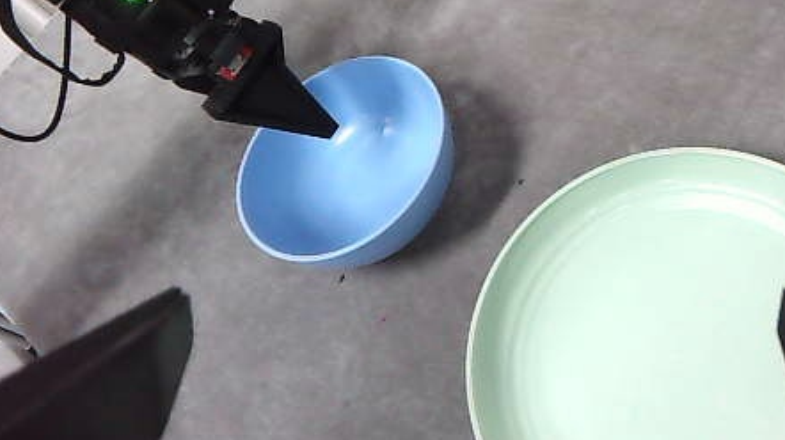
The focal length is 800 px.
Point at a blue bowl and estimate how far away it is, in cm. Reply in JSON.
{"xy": [357, 176], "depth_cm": 49.6}
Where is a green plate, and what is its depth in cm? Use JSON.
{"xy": [691, 345], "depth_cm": 37.4}
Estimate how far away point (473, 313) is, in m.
0.429
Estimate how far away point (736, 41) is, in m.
0.458
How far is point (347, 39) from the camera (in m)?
0.591
